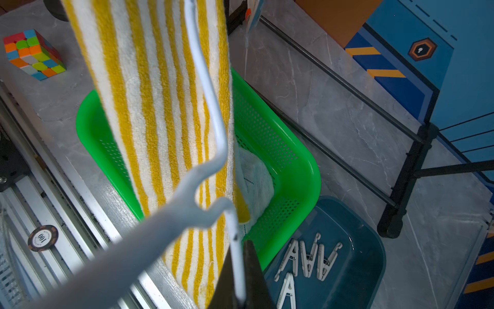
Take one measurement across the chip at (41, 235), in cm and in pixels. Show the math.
Physical size: about 4.0 cm
Edge pixels: (39, 227), (46, 249)
Size in the image = sqrt((46 - 39)^2 + (249 - 227)^2) = 23 px
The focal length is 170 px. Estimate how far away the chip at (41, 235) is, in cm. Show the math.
Depth = focal length * physical size / size in the image = 170 * 4.0 / 23 = 29.6 cm
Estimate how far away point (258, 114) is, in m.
0.326
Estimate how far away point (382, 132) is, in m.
0.453
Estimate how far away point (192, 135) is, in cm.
14.4
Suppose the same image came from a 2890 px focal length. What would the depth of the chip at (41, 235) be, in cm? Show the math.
Depth = focal length * physical size / size in the image = 2890 * 4.0 / 23 = 502.6 cm
